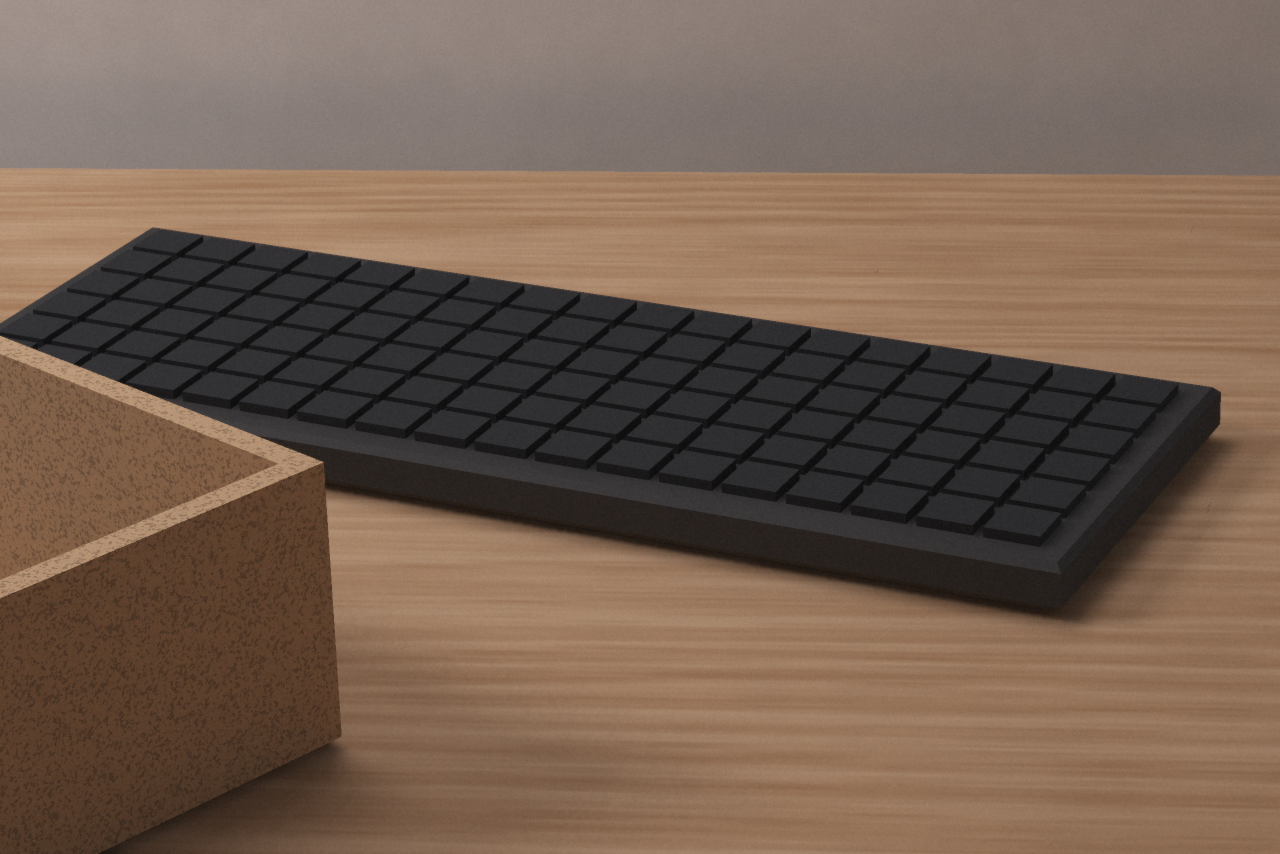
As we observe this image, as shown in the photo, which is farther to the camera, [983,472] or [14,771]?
[983,472]

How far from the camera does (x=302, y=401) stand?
1208 millimetres

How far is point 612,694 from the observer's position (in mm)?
1074

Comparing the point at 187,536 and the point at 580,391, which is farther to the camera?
the point at 580,391

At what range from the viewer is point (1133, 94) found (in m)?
1.458

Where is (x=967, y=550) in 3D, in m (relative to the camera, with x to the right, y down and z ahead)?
(0.086, 0.032, 1.109)

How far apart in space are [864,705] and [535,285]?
0.880 ft

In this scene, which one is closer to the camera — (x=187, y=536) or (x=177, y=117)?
(x=187, y=536)

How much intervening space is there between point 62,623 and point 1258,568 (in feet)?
1.110

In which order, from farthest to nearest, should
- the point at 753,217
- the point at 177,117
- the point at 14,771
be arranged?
the point at 177,117, the point at 753,217, the point at 14,771

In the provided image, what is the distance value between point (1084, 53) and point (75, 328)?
1.273 feet

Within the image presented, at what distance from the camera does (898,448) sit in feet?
3.820

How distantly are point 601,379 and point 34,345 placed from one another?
0.173 metres

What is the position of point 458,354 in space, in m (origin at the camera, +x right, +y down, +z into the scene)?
(-0.053, -0.021, 1.238)

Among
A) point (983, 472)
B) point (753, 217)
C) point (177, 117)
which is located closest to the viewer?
point (983, 472)

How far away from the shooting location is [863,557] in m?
1.123

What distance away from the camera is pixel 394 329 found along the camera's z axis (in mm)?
1253

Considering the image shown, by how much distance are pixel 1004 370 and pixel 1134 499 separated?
8.0cm

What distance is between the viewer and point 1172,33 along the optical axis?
4.751ft

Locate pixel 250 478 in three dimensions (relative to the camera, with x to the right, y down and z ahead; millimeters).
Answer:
(-94, 12, 1015)

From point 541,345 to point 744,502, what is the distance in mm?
122

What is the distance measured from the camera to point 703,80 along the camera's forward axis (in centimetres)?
147.2

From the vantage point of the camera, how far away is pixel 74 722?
984mm
